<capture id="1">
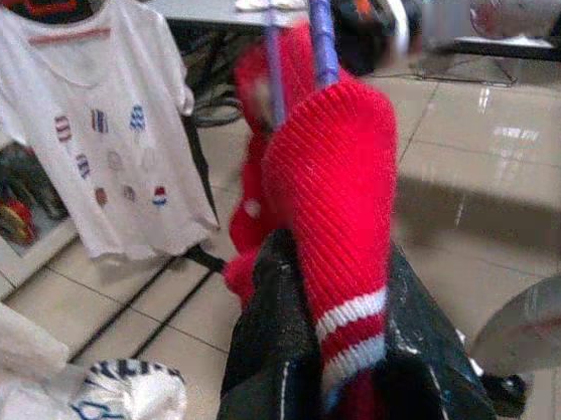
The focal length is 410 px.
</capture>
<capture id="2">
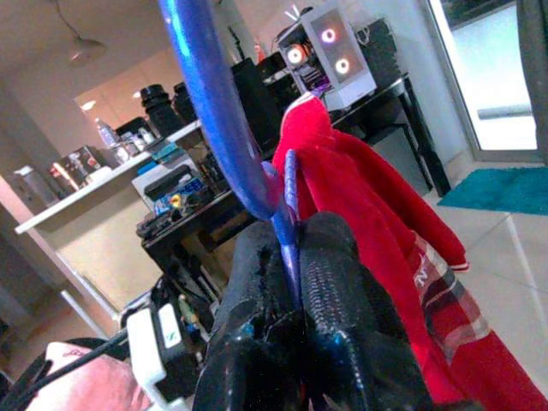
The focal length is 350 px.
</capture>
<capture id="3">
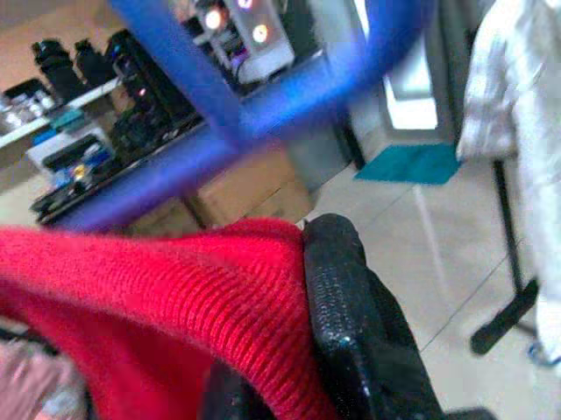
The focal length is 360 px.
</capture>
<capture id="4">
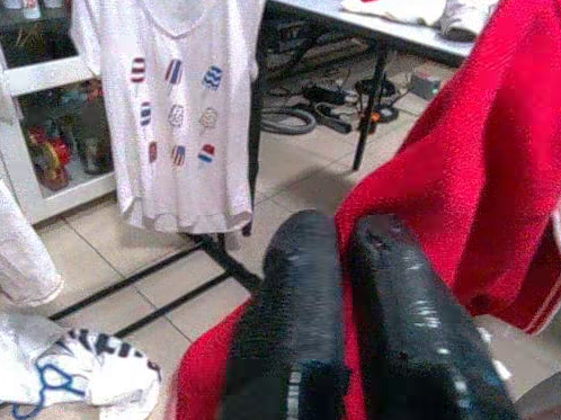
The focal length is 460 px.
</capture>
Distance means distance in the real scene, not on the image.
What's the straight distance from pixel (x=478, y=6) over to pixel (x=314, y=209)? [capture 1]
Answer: It comes to 30.7 cm.
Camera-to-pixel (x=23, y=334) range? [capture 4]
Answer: Pixel (x=23, y=334) sits about 100.1 cm away.
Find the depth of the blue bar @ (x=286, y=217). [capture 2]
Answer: The depth is 7.3 cm.
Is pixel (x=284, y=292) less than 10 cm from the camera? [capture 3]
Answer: yes
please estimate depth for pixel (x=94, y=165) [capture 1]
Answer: Estimated at 89.6 cm.
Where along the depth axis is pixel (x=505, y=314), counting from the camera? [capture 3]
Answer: The camera is 90.9 cm from pixel (x=505, y=314).
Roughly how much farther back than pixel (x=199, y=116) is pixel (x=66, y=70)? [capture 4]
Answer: by 17.9 cm
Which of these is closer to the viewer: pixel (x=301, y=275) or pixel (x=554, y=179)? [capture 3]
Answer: The closer one is pixel (x=301, y=275).
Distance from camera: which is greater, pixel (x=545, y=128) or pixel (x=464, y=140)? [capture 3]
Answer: Pixel (x=464, y=140) sits farther back.
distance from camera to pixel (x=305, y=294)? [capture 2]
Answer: Pixel (x=305, y=294) sits about 6.5 cm away.
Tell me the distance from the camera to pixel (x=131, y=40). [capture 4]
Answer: Estimated at 86.5 cm.
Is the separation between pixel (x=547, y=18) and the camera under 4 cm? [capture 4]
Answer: no
